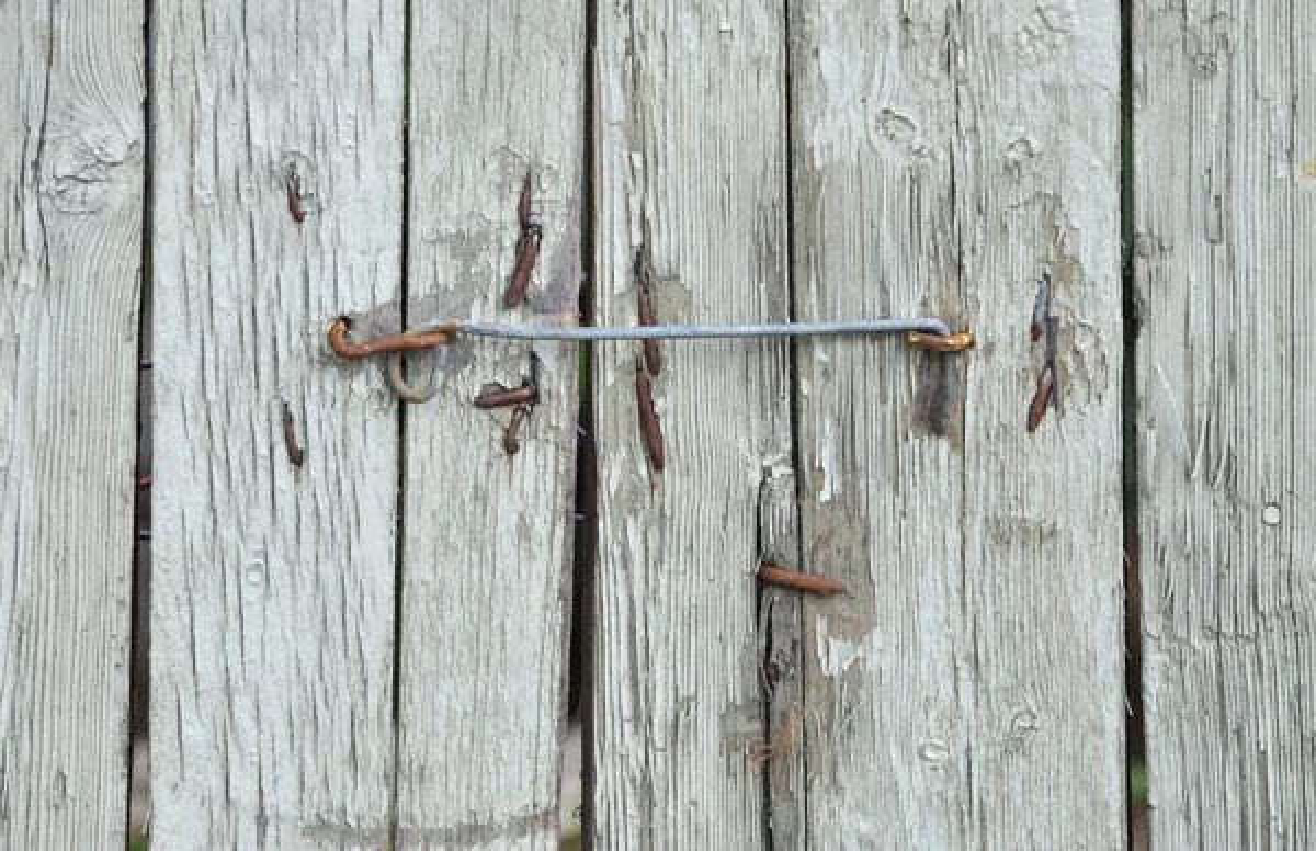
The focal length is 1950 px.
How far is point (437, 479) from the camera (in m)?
0.86
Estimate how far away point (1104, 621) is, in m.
0.89
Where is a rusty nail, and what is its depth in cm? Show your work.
Position in the image: (382, 343)
Endpoints: (330, 343), (450, 341)
Size in pixels = sqrt((450 - 330)^2 + (343 - 341)^2) = 120 px
True size: about 5.2 cm
Depth = focal length * true size / size in pixels = 1950 * 5.2 / 120 = 84.5 cm
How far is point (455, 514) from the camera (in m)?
0.86
